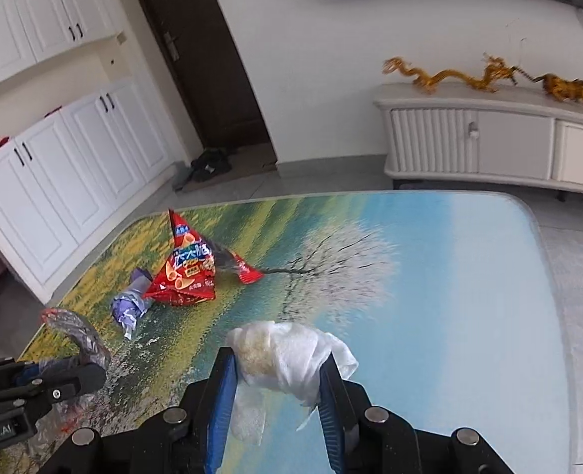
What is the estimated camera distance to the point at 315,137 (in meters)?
1.422

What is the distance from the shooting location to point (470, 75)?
915 mm

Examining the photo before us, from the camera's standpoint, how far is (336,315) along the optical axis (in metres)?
0.214

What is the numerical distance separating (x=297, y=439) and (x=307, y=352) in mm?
82

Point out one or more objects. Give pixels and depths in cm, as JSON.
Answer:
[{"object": "tissue", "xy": [295, 351], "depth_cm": 10.7}]

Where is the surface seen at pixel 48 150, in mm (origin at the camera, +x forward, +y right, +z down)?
(1396, -1447, -593)

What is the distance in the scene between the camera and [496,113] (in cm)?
76.4

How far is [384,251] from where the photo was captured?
0.254 meters

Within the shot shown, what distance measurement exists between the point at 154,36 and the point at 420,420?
8.835 feet

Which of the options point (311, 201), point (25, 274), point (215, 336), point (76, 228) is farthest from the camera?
point (76, 228)

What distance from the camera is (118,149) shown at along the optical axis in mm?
1880

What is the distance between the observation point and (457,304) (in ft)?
0.618

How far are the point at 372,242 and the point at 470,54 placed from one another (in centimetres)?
110.5

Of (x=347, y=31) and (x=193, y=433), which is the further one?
(x=347, y=31)

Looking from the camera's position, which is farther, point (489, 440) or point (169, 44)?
point (169, 44)

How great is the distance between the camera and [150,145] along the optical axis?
7.029 feet

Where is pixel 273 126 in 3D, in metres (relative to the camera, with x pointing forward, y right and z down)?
(1.473, -0.081, -0.552)

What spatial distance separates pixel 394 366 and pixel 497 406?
7.1 cm
